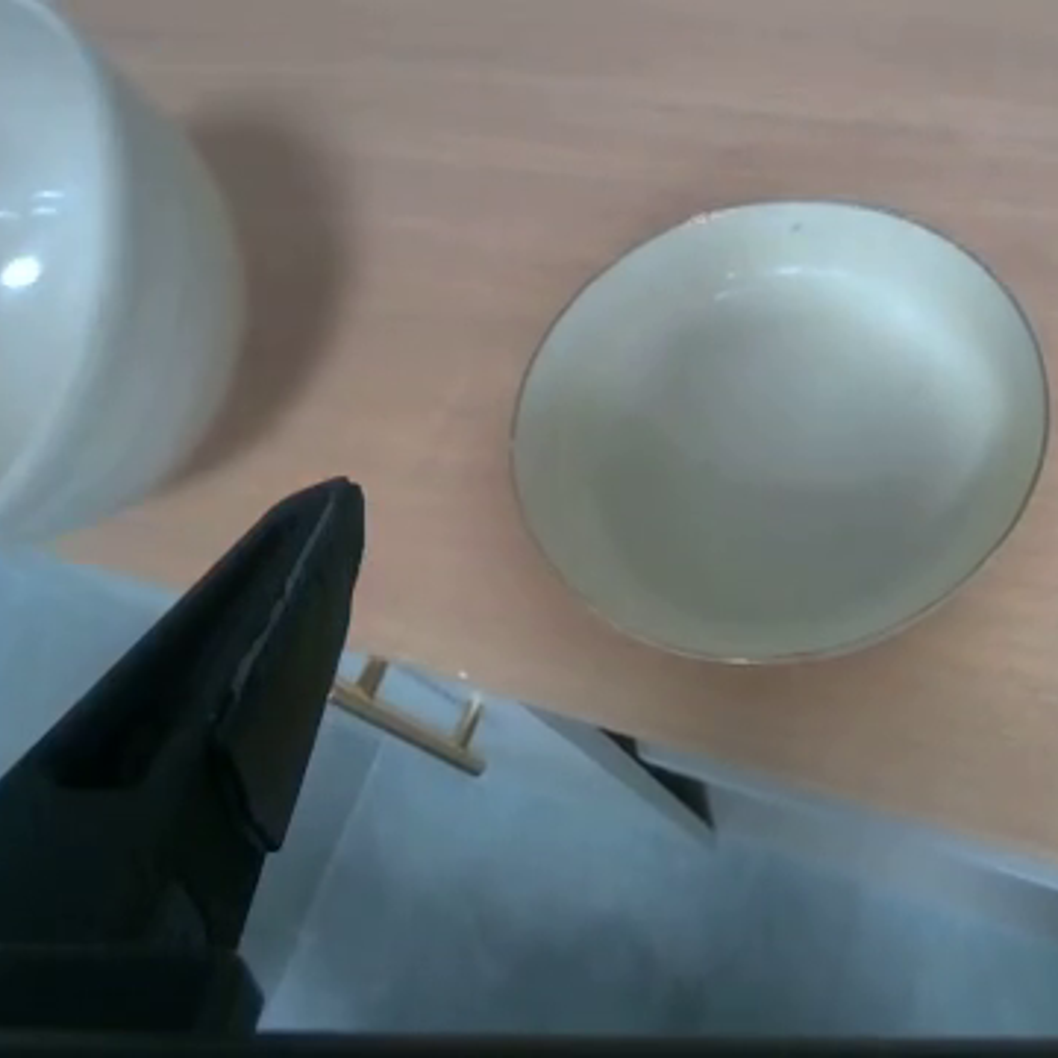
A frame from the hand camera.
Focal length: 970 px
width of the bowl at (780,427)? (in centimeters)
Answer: 14.2 cm.
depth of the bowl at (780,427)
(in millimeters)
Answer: 267 mm.
